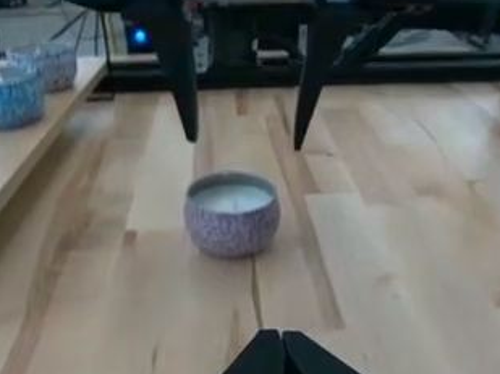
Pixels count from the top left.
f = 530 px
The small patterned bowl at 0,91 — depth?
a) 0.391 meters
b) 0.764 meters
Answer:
a
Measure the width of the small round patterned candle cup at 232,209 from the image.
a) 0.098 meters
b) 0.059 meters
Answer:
b
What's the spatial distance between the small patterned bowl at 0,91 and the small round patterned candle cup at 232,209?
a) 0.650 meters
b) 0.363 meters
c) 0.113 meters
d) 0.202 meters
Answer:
d
